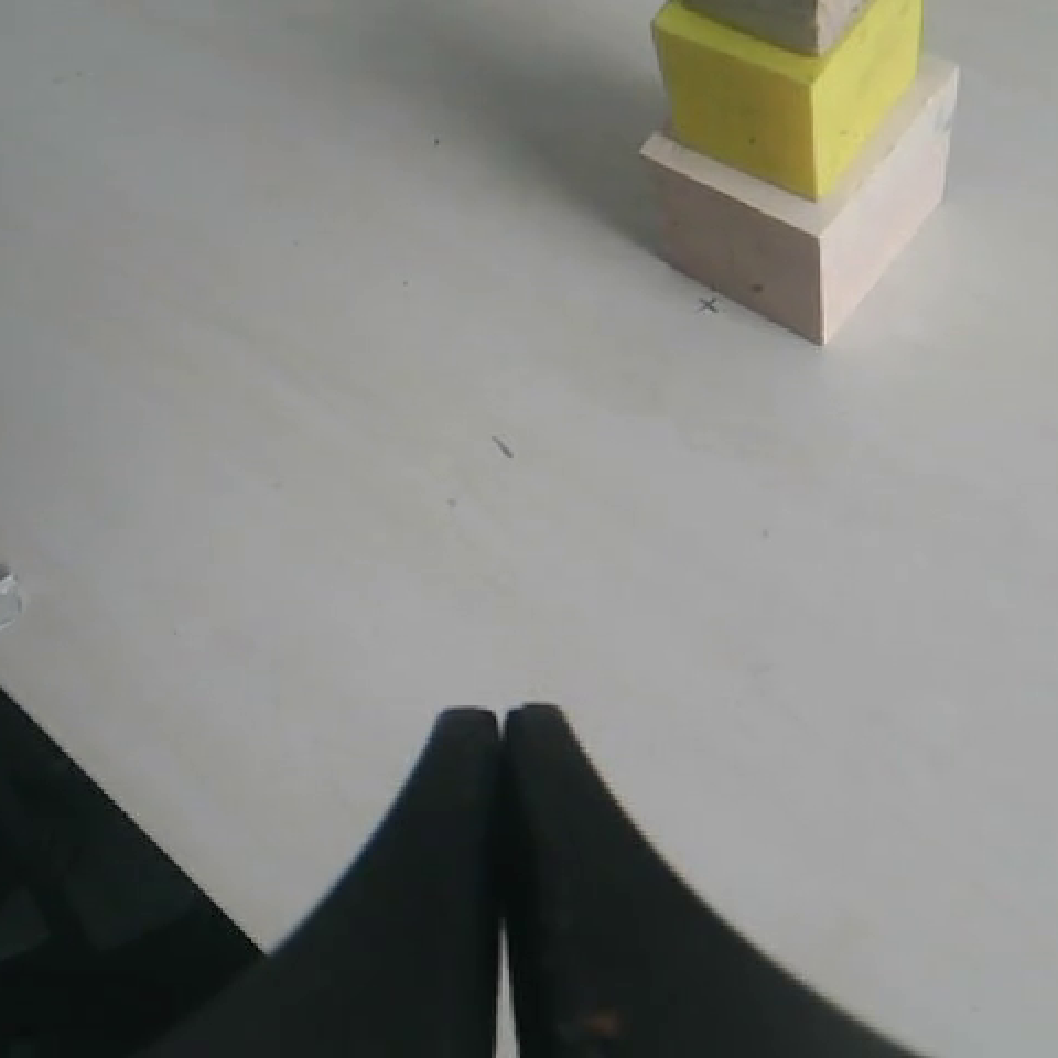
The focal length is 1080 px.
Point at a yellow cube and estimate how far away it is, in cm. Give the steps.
Pixel: (783, 115)
Endpoints: (671, 100), (898, 100)
Size in the image = 898 - 671 = 227 px
True size ≈ 7.8 cm
Distance from the camera = focal length × true size / size in the image = 1080 × 7.8 / 227 = 37.1 cm
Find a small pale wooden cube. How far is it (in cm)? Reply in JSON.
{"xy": [796, 258], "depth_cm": 39.9}
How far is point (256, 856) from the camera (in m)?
0.437
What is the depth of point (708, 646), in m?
0.414
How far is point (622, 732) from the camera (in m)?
0.412
